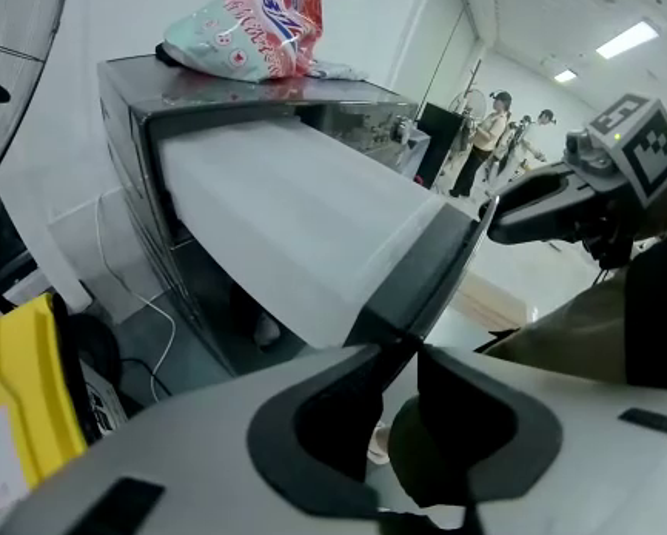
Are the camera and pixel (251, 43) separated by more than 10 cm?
yes
